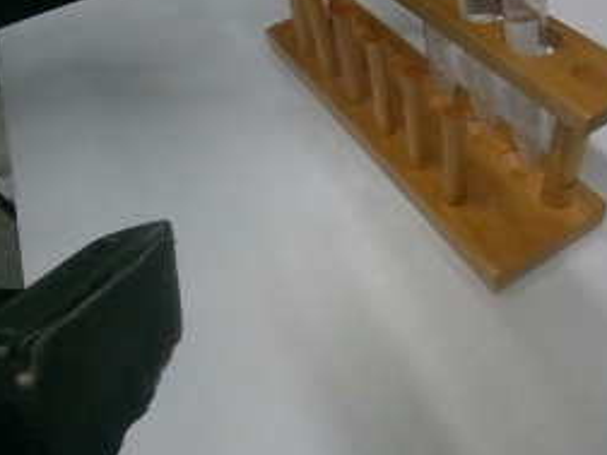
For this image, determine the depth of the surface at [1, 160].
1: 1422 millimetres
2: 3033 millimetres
1
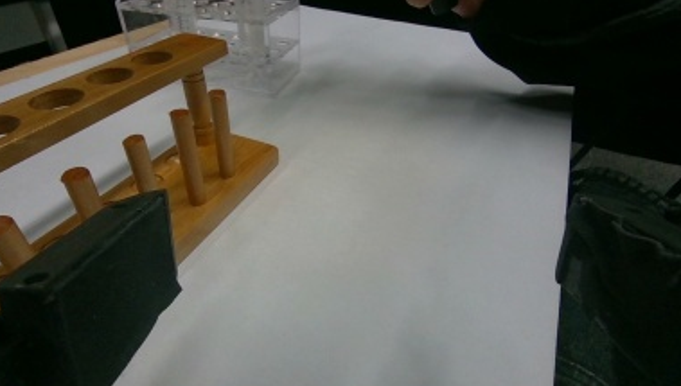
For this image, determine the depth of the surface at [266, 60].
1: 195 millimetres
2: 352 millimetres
2
